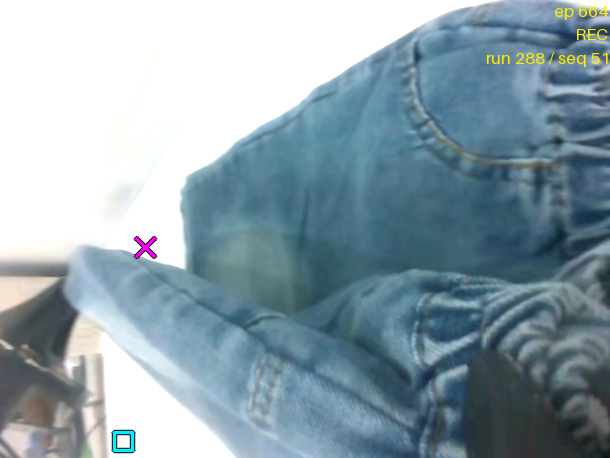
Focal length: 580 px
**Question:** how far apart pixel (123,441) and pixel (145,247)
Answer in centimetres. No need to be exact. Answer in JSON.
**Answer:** {"estimate_cm": 27}

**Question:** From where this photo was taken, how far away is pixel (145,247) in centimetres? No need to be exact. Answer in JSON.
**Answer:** {"estimate_cm": 73}

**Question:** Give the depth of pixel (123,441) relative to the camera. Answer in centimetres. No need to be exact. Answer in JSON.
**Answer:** {"estimate_cm": 78}

